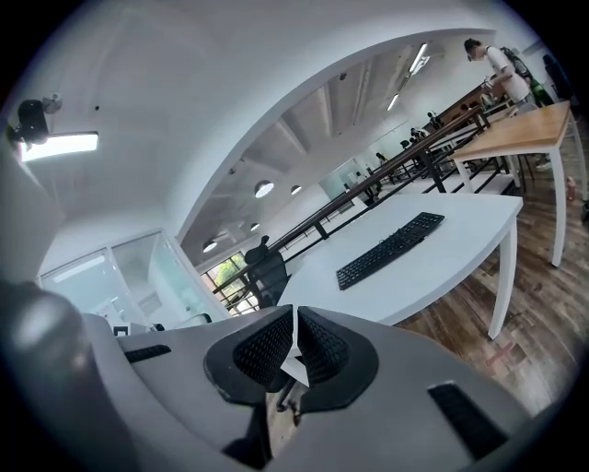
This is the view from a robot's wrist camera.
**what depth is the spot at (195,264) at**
approx. 4.0 m

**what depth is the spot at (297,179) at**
approx. 6.2 m

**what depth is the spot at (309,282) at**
approx. 0.7 m

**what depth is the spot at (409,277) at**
approx. 0.3 m

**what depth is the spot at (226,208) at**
approx. 5.1 m

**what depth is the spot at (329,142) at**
approx. 5.4 m

